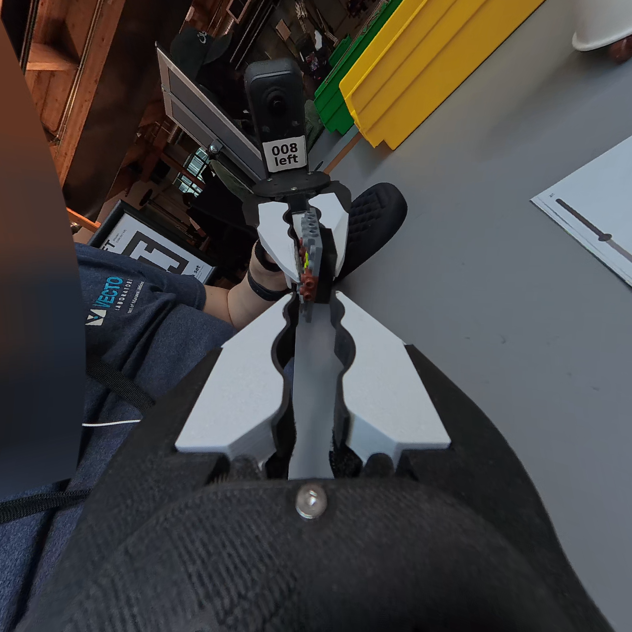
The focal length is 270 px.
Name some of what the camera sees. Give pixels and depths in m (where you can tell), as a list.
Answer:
- assembly [313, 273]: 0.135 m
- green bin [331, 89]

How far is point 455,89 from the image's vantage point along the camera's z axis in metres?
0.36

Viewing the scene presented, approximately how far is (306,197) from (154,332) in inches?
8.74

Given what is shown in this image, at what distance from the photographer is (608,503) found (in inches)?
3.86

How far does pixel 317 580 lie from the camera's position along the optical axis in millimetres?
41

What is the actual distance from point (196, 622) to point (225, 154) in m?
0.83

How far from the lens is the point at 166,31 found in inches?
140.45

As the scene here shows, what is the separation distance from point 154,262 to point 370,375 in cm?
86.6

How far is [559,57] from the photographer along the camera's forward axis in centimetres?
24.2

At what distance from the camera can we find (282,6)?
4.83 meters

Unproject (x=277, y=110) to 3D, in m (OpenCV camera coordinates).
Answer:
(-0.031, -0.170, 0.219)

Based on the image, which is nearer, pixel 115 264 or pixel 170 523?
pixel 170 523

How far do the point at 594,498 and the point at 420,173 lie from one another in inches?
12.88

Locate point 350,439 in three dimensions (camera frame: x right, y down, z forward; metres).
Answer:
(0.010, 0.034, 0.073)

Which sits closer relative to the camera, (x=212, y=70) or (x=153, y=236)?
(x=153, y=236)

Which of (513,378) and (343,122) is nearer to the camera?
(513,378)

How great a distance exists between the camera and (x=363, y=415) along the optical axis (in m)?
0.07

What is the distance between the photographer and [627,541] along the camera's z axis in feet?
0.30
